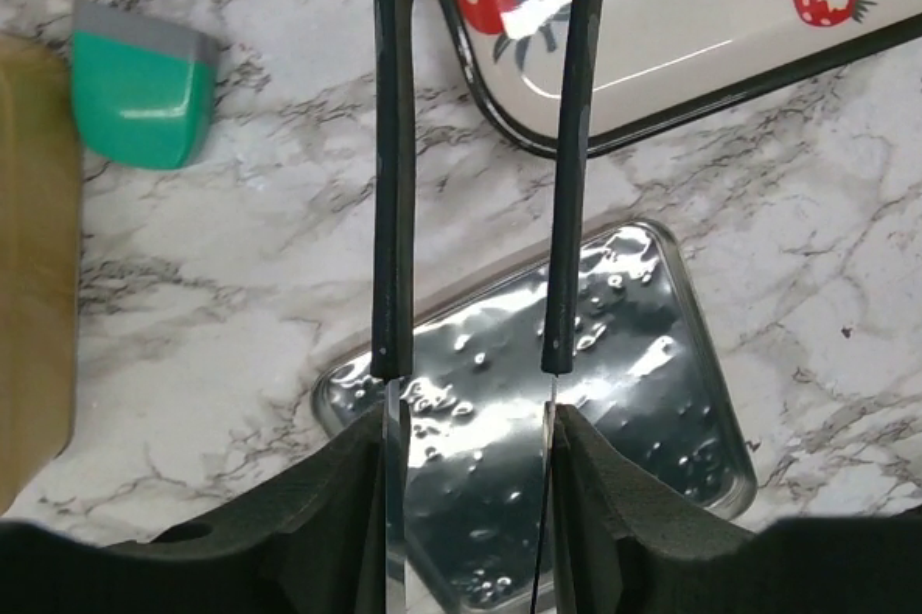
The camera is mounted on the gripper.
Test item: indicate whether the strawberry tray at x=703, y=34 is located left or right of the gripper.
right
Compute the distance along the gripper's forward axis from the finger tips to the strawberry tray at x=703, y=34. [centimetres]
18.0
